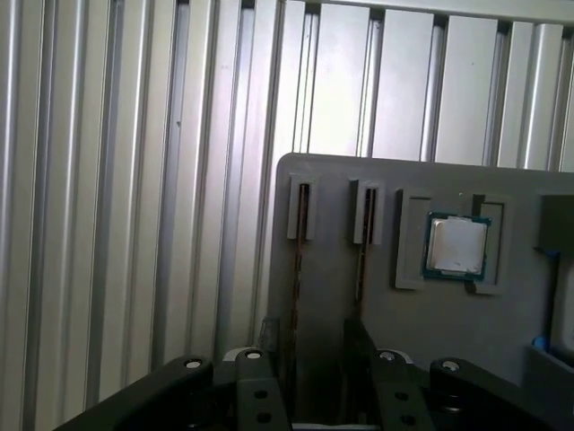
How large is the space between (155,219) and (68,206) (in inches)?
2.18

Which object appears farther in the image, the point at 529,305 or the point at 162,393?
the point at 529,305

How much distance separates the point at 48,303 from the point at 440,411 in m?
0.230

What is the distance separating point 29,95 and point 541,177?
1.035 ft

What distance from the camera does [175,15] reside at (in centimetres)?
21.4

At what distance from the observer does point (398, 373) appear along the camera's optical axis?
9.9 cm

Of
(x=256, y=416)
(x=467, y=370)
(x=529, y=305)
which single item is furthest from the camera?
(x=529, y=305)

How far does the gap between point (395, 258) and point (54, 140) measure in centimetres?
22.1

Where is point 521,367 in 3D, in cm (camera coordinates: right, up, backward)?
(14.3, -9.0, -21.4)

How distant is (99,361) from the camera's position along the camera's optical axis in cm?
22.5

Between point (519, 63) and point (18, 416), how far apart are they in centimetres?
38.5

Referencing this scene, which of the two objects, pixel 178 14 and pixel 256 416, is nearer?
pixel 256 416

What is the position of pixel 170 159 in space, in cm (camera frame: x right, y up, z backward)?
(-7.2, 3.7, -21.8)

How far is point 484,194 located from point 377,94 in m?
0.087

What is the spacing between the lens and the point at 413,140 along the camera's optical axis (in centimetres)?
21.6

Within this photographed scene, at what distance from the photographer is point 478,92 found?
214 millimetres

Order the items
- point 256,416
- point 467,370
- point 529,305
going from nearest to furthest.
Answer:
point 256,416 < point 467,370 < point 529,305

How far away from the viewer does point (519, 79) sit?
0.214 meters

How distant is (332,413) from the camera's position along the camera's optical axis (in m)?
0.216

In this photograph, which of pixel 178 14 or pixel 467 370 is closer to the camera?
pixel 467 370

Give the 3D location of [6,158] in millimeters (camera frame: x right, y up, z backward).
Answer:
(-175, 38, -218)

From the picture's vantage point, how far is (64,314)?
223 millimetres

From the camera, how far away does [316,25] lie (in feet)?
0.708
